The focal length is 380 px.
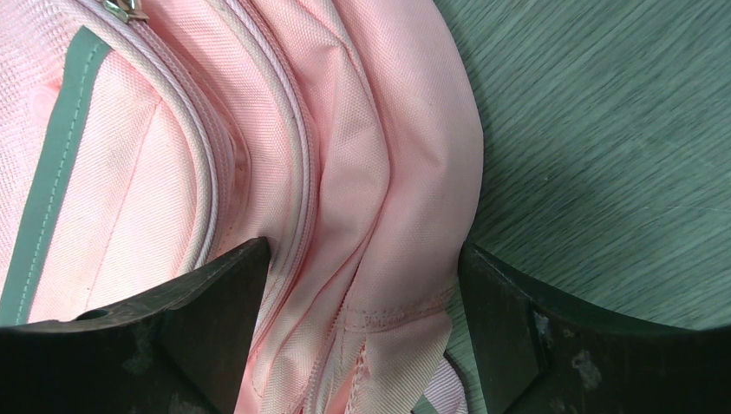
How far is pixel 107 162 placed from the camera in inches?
6.20

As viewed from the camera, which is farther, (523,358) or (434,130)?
(434,130)

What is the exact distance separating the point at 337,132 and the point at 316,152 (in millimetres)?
13

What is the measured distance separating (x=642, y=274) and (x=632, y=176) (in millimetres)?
34

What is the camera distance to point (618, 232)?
5.13 inches

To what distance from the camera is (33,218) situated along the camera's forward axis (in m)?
0.170

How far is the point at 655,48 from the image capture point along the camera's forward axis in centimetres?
11.9

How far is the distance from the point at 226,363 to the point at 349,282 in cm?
5.2

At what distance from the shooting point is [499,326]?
0.102 m

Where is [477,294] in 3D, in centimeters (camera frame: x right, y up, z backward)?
(3.7, -2.9, -12.2)

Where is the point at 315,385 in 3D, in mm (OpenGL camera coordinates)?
(-20, -70, -146)

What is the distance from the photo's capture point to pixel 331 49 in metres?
0.132

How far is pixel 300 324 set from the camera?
0.491ft

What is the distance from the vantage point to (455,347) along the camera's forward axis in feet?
0.549

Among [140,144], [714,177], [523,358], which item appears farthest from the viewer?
[140,144]

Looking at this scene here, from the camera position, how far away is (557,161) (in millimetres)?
137

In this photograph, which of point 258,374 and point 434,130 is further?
point 258,374

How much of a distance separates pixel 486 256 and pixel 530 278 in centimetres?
2.2

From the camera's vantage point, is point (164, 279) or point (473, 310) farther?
point (164, 279)

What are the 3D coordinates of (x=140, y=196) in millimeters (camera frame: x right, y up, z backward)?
(-95, 4, -158)

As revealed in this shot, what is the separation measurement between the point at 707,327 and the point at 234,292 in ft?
0.503

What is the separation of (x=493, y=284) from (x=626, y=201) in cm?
6.2

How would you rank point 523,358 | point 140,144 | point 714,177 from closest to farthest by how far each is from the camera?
point 523,358
point 714,177
point 140,144
